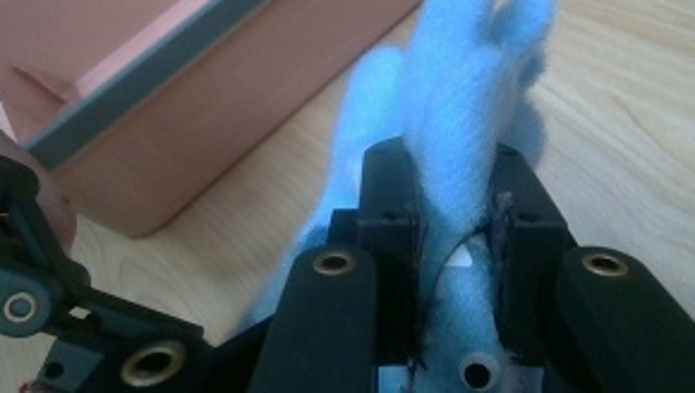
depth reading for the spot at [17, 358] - 0.281 m
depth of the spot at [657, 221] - 0.196 m
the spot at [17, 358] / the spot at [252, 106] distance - 0.173 m
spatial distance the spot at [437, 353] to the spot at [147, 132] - 0.200 m
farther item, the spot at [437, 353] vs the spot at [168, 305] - the spot at [168, 305]
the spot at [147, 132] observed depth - 0.243 m
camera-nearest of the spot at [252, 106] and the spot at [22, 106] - the spot at [252, 106]
